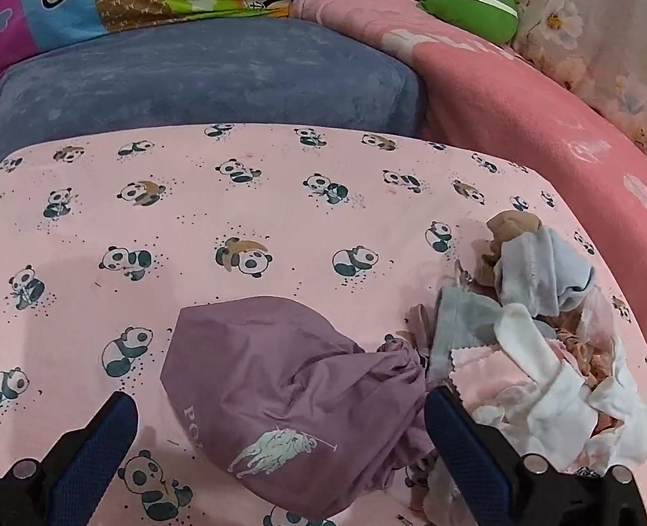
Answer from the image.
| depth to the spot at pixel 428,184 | 0.308 meters |
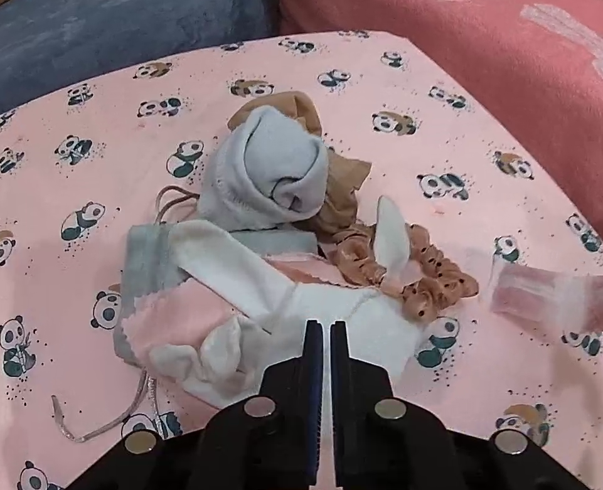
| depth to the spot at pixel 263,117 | 0.168 meters |
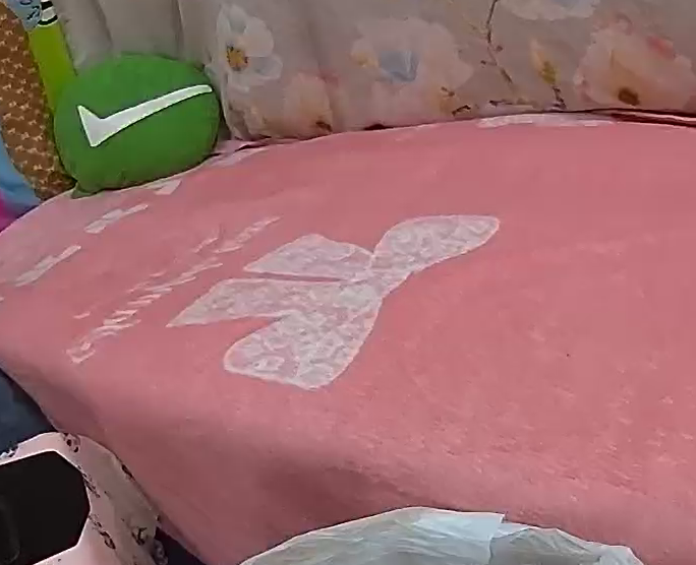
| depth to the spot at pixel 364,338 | 0.436 meters |
